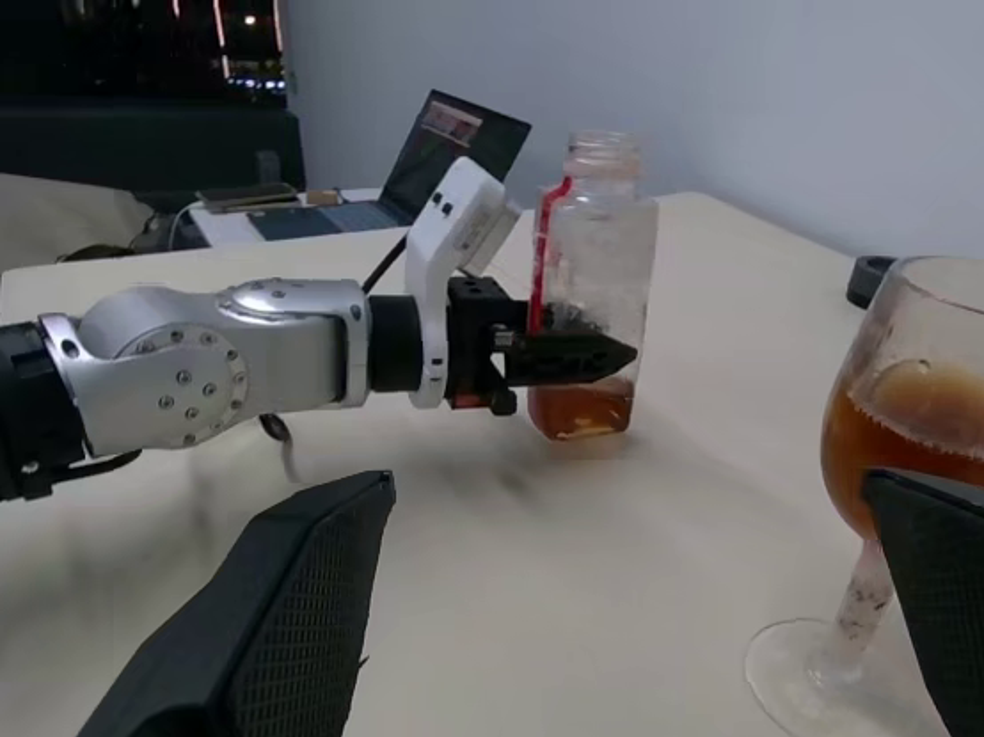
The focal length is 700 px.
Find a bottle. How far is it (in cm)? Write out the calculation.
Pixel: (594, 247)
Endpoints: (582, 436), (602, 131)
Size in the image = sqrt((602 - 582)^2 + (436 - 131)^2) = 306 px
Real size ≈ 15.6 cm
Distance from the camera = focal length * real size / size in the image = 700 * 15.6 / 306 = 35.7 cm
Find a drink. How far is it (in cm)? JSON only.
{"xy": [929, 418], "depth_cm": 19.6}
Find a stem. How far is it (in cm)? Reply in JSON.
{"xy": [871, 590], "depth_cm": 25.3}
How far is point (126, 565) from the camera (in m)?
0.297
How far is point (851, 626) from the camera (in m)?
0.269
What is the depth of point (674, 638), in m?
0.283
